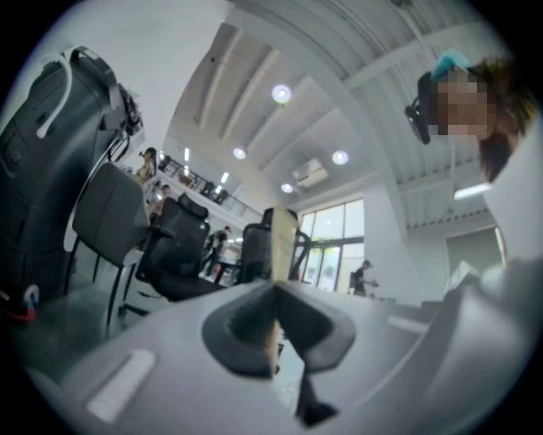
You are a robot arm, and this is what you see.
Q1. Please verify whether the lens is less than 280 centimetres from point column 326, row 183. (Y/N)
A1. N

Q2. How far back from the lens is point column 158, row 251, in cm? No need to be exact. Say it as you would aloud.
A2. seventy-one centimetres

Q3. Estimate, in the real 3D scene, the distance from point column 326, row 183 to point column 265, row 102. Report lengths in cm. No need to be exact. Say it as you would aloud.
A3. four hundred thirty-three centimetres

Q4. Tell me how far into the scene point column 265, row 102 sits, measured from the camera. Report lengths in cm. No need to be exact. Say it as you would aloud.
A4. four hundred one centimetres

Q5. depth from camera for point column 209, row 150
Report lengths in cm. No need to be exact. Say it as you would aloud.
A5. five hundred forty centimetres

